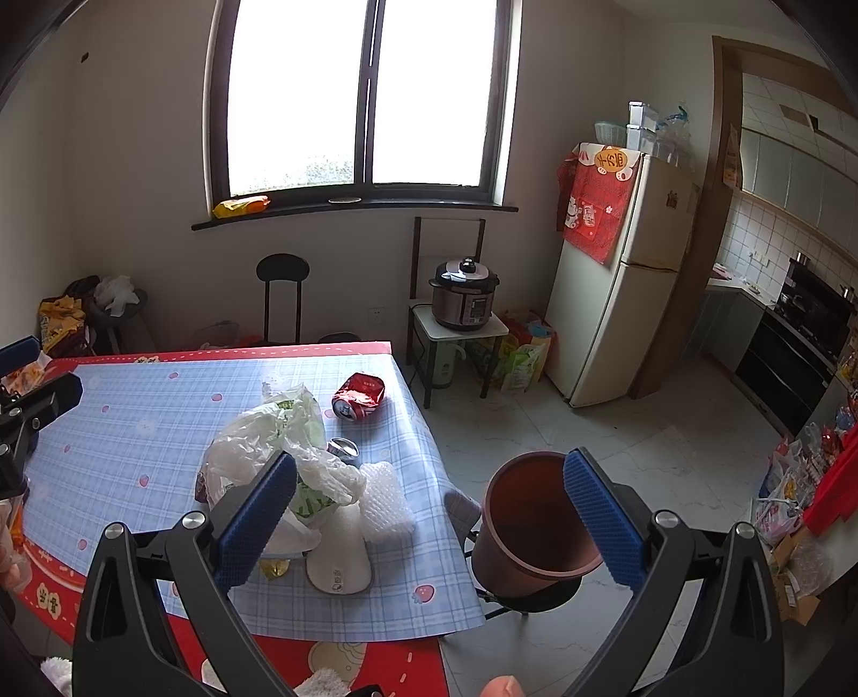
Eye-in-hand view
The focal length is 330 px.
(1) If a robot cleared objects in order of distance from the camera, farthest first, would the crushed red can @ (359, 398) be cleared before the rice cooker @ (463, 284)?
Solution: no
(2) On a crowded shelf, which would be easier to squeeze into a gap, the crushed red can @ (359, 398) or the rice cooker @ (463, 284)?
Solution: the crushed red can
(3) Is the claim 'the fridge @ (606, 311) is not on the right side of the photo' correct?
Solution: no
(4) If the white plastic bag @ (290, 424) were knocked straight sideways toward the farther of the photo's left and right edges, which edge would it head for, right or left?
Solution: right
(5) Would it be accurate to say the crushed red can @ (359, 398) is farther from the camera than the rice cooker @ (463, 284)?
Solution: no
